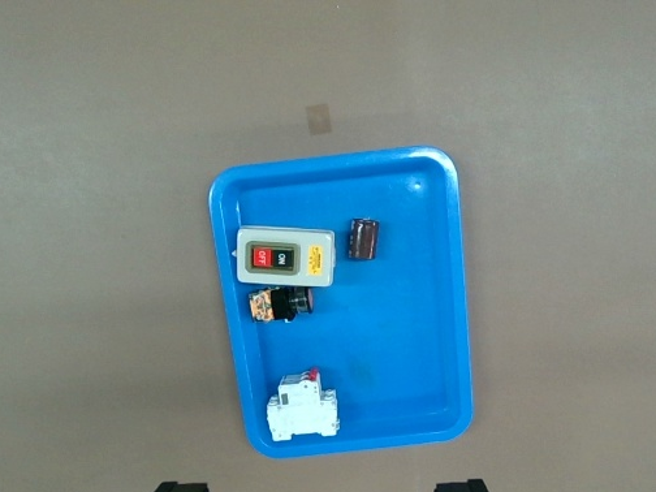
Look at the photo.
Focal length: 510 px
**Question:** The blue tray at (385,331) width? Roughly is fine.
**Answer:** Approximately 26 cm

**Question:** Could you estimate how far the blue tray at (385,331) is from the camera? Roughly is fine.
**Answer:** Approximately 59 cm

